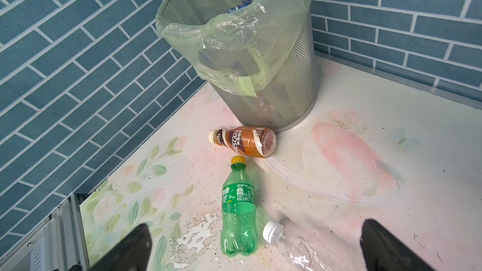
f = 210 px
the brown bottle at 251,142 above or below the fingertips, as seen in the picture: Above.
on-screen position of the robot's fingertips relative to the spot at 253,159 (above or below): Below.
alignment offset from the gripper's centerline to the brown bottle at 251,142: Right by 1 millimetre, down by 156 millimetres.
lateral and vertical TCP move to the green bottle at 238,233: Left by 21 millimetres, down by 230 millimetres.
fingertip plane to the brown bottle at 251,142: 292 millimetres.
